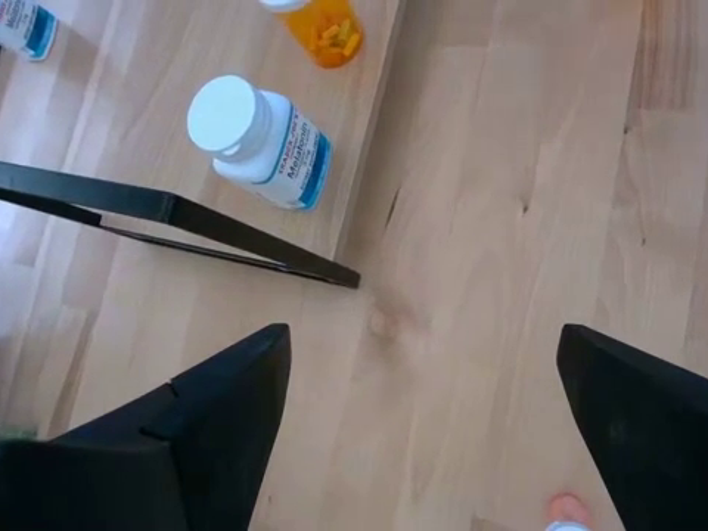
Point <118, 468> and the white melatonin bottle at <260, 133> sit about 20.5cm from each other.
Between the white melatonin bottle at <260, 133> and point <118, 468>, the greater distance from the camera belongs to the white melatonin bottle at <260, 133>.
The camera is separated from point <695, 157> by 26.7cm.
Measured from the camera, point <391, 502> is 29.5cm away.
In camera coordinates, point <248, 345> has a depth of 9.5cm.
